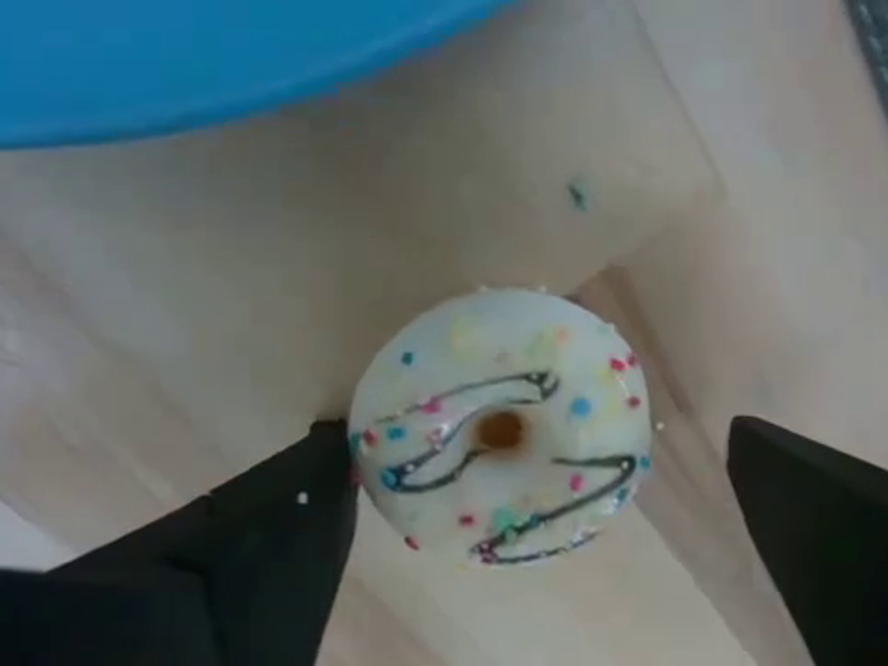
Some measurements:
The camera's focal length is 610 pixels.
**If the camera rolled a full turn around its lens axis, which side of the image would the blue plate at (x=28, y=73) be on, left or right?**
left

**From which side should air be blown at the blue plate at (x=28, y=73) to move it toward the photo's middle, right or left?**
left

